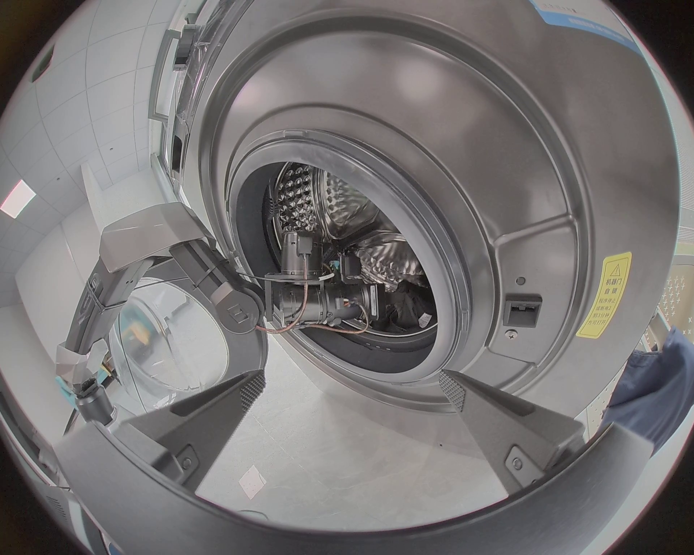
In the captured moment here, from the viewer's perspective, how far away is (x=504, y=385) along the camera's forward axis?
0.383 feet

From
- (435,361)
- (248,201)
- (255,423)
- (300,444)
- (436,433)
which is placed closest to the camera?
(435,361)

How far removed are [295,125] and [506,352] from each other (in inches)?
8.39

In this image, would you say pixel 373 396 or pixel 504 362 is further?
pixel 373 396

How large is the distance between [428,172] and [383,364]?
0.823 feet

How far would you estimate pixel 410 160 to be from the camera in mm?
81

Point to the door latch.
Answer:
(521,313)

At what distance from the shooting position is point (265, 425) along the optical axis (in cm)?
52.8

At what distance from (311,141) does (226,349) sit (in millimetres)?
404

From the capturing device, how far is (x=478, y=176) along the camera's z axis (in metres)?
0.067

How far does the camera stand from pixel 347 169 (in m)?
0.097

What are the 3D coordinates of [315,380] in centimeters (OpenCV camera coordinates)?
(-9.7, 31.2, 52.2)

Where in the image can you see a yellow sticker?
(604, 295)

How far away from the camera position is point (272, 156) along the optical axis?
12.1cm

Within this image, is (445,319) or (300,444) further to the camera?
(300,444)

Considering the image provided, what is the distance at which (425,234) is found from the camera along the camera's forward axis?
3.79 inches

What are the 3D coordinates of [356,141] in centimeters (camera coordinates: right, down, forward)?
(0.5, -7.4, 8.8)

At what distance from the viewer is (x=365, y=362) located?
0.909 feet

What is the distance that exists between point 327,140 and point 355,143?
1.8 centimetres
